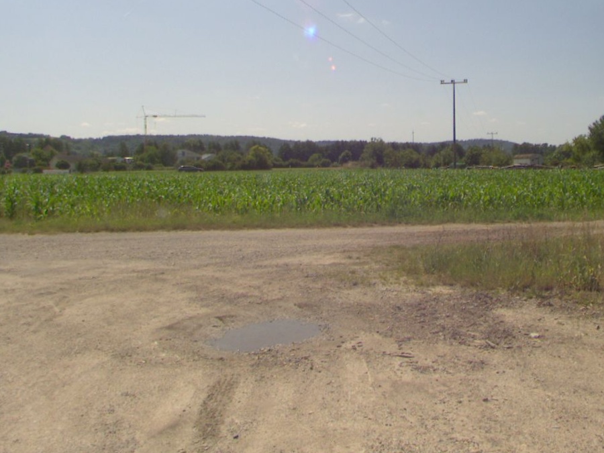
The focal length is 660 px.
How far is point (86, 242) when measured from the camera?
13398 mm

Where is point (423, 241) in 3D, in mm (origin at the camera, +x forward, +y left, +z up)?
(12746, -2384, -296)

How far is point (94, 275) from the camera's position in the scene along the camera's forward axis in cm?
957

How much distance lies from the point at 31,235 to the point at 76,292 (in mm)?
7267

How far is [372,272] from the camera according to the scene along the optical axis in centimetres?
950

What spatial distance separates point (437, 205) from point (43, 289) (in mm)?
11668

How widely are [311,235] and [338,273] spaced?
455 cm

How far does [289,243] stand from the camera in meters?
12.8

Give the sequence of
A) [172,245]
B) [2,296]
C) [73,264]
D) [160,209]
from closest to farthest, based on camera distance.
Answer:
[2,296]
[73,264]
[172,245]
[160,209]

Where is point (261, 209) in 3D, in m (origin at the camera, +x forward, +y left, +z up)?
(17.48, 1.03, 0.43)

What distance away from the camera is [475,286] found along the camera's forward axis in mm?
7999

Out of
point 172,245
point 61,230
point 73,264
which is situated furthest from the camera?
point 61,230

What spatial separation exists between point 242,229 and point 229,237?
4.32 feet

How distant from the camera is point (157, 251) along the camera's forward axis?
38.9 ft

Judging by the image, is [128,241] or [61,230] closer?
[128,241]

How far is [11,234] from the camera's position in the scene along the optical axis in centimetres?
1523

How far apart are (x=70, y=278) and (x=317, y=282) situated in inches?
136

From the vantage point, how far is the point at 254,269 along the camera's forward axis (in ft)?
32.0

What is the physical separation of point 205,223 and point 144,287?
269 inches

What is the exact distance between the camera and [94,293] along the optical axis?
8239mm

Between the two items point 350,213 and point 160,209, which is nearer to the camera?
point 350,213

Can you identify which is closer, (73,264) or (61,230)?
(73,264)

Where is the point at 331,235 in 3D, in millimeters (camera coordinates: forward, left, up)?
(13806, -638, -187)
